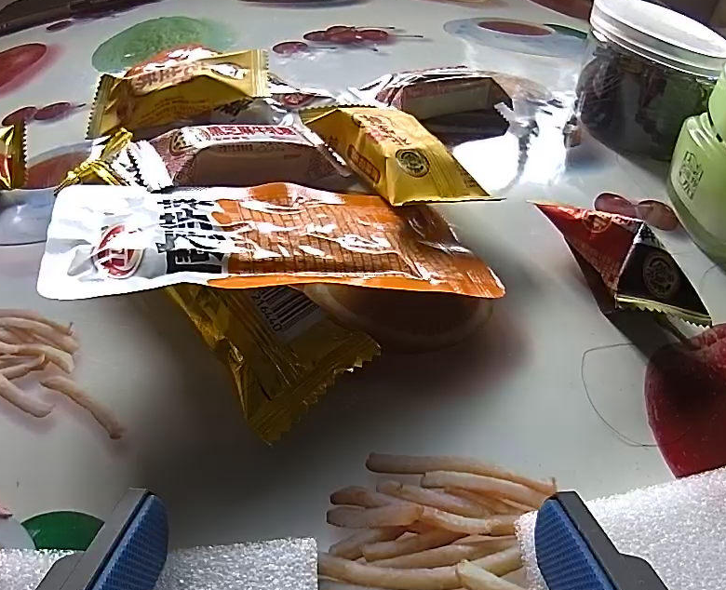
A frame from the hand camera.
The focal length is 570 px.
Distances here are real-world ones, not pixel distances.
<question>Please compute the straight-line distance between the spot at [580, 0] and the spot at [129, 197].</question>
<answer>44.4 centimetres.</answer>
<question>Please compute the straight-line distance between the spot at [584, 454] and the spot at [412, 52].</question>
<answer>24.2 centimetres.</answer>
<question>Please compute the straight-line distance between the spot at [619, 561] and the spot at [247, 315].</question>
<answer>10.0 centimetres.</answer>
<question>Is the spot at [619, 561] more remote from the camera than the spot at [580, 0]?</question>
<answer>No.</answer>
